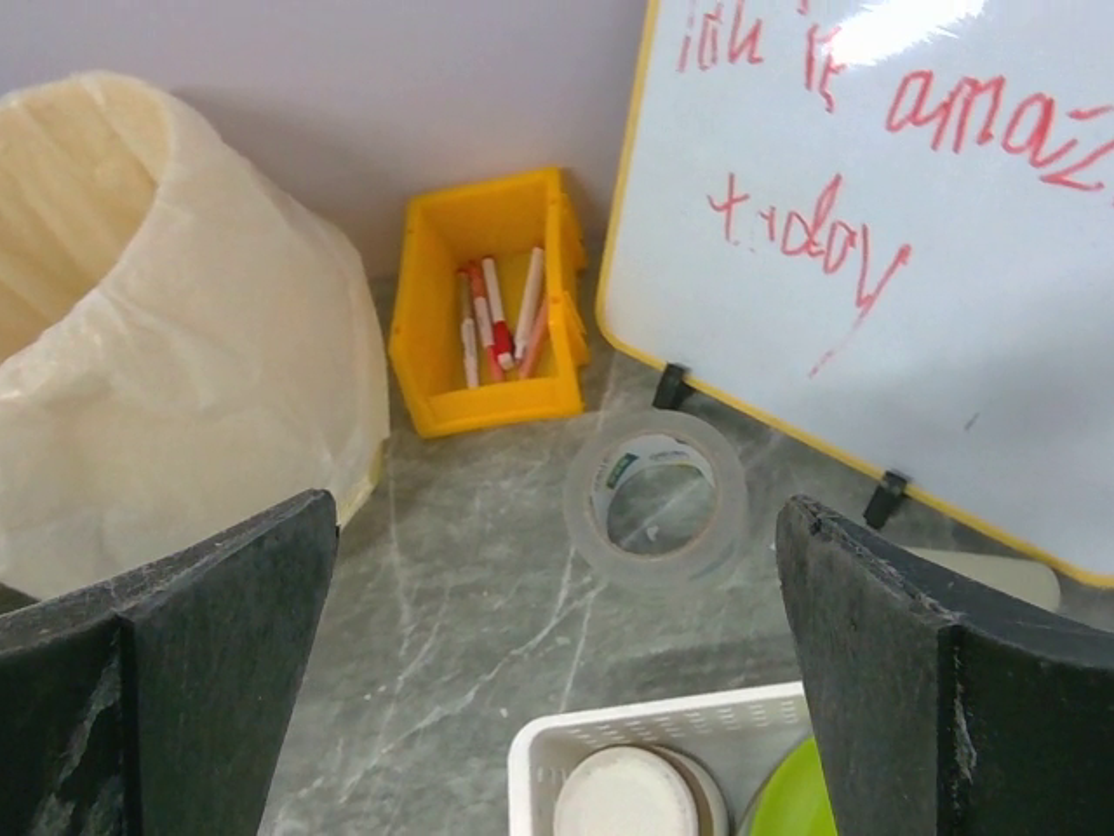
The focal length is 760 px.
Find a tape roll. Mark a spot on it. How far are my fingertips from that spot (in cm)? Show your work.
Where the fingertips would meet: at (555, 509), depth ≈ 14.9 cm
Tape roll: at (650, 439), depth ≈ 47.1 cm
Forward = object depth − fingertip depth = 47.1 − 14.9 = 32.2 cm
Right of the fingertips ≈ 4.6 cm
Down from the fingertips ≈ -0.3 cm
Distance = √(forward² + right² + down²) = √(32.2² + 4.6² + (-0.3)²) = 32.5 cm
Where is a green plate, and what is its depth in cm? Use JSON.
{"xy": [789, 788], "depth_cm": 37.6}
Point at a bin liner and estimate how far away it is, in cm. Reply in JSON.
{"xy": [112, 361], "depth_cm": 34.2}
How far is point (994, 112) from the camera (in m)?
0.341
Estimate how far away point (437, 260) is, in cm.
58.5
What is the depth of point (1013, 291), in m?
0.362
